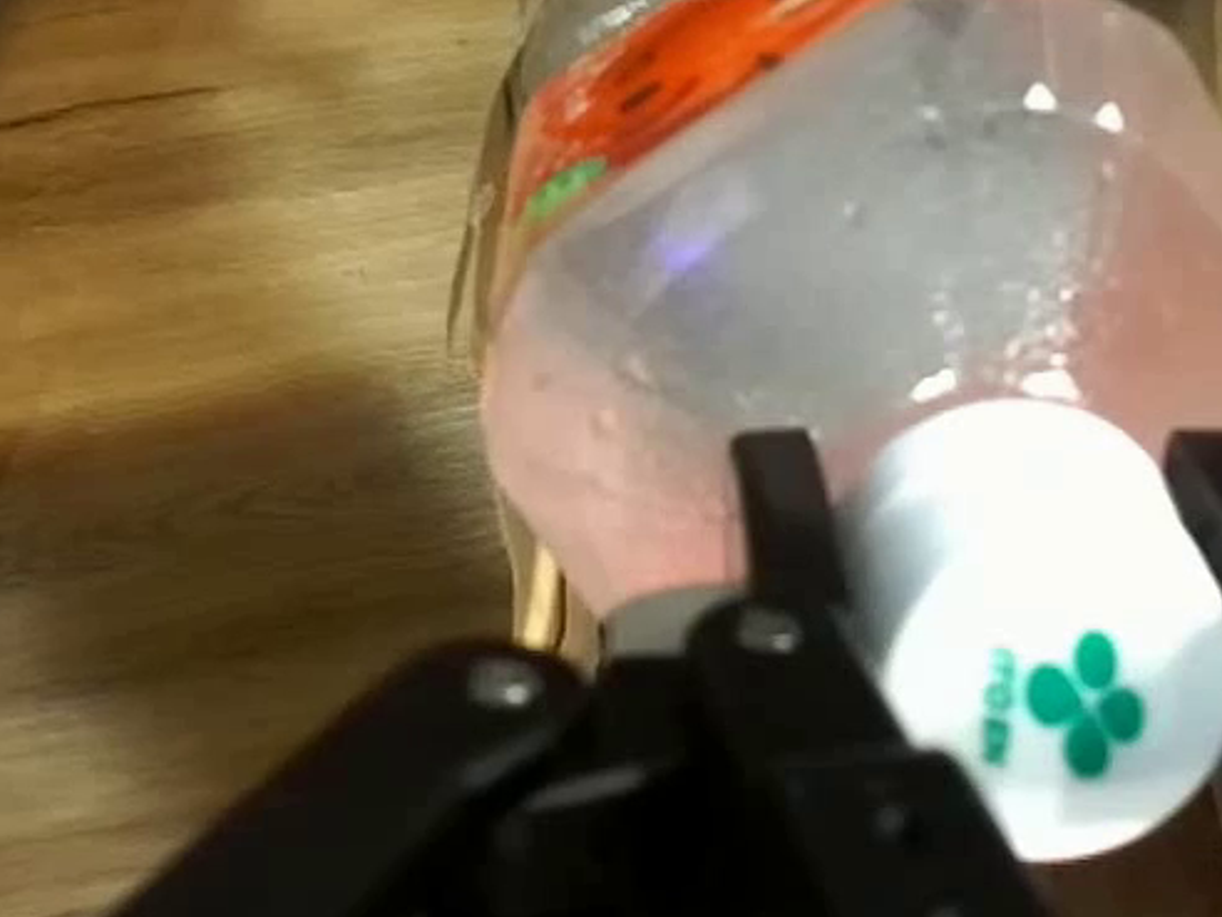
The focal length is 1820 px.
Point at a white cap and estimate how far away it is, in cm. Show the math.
Pixel: (1046, 634)
Opposite edges: (935, 416), (1149, 828)
Size in pixels = √((1149 − 935)² + (828 − 416)²) = 464 px
Physical size ≈ 3.9 cm
Depth = focal length × physical size ÷ size in pixels = 1820 × 3.9 ÷ 464 = 15.3 cm
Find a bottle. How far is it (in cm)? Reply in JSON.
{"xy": [892, 232], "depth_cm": 18.0}
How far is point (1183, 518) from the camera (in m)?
0.162
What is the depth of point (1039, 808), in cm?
14.4
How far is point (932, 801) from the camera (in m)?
0.101
